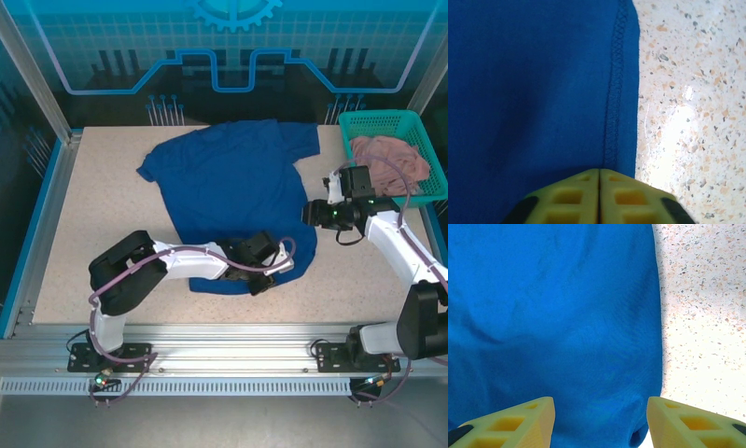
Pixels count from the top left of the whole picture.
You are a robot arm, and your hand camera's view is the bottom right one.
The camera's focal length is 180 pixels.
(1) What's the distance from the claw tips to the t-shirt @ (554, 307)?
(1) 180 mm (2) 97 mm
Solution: (1)
